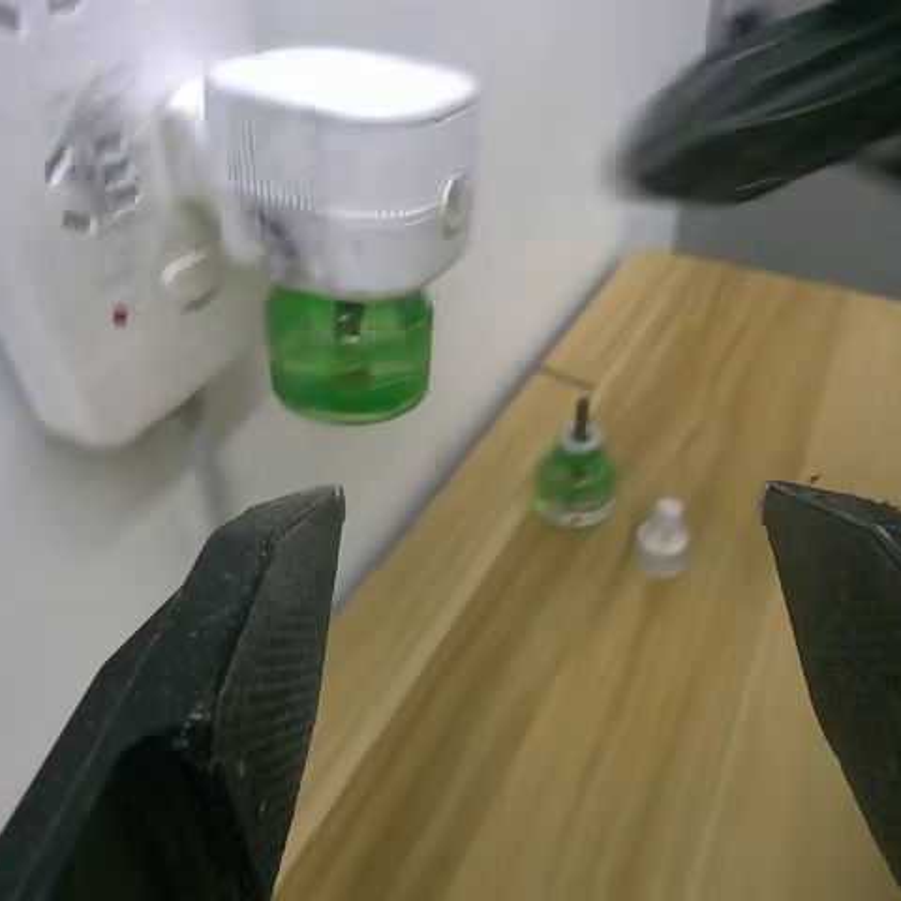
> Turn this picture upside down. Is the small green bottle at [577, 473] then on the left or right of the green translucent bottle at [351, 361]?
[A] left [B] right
[A] left
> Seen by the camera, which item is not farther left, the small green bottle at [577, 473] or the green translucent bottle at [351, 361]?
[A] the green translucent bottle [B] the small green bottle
[B] the small green bottle
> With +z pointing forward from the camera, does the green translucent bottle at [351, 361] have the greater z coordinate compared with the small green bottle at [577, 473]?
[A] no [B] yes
[A] no
